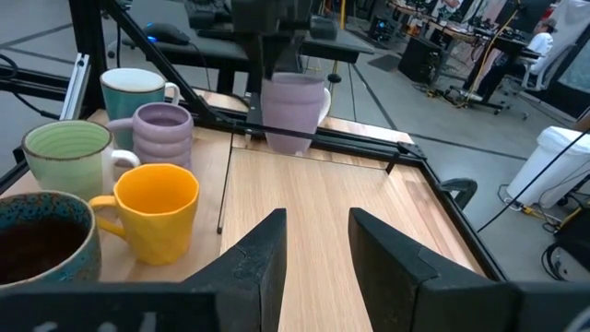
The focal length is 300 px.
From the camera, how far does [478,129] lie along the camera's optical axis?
3681 mm

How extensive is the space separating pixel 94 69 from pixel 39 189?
0.866 ft

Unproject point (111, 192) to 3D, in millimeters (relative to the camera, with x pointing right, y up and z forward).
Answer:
(-239, -32, 390)

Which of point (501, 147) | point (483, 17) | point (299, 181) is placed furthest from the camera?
point (483, 17)

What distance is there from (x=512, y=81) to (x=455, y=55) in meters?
1.126

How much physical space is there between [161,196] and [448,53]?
496.0 cm

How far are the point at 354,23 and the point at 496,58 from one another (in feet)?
9.208

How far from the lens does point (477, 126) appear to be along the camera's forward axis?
12.221 feet

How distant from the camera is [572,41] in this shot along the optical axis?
4414 millimetres

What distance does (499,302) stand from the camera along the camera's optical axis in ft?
0.129

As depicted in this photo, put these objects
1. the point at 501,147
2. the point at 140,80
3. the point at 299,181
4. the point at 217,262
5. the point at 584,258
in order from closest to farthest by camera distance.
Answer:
the point at 217,262 → the point at 299,181 → the point at 140,80 → the point at 584,258 → the point at 501,147

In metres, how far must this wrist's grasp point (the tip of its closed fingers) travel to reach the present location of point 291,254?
0.147

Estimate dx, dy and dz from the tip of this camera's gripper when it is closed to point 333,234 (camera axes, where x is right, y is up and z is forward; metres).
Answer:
(0.027, -0.043, 0.166)

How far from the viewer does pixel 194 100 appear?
0.608 meters

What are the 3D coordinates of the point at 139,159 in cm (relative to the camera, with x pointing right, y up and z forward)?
(-22.8, 1.3, 44.2)

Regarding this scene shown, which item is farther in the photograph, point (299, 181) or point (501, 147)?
point (501, 147)

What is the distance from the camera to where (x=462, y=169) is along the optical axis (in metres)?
2.711

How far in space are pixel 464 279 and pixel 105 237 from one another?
1.391 feet

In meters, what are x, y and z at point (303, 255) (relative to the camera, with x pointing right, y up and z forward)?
(0.009, -0.073, 0.248)

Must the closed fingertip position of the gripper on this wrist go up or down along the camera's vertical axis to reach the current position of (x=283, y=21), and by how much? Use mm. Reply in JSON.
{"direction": "up", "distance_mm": 193}

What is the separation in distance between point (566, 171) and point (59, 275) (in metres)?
2.896

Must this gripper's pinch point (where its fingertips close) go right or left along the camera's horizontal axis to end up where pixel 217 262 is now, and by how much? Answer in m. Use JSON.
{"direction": "left", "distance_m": 0.027}

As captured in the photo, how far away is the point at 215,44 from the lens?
2.955 feet

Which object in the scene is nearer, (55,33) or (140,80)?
(140,80)

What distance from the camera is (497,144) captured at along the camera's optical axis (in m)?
3.427

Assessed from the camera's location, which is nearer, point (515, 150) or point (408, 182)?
point (408, 182)

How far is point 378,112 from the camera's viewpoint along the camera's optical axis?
3.379m
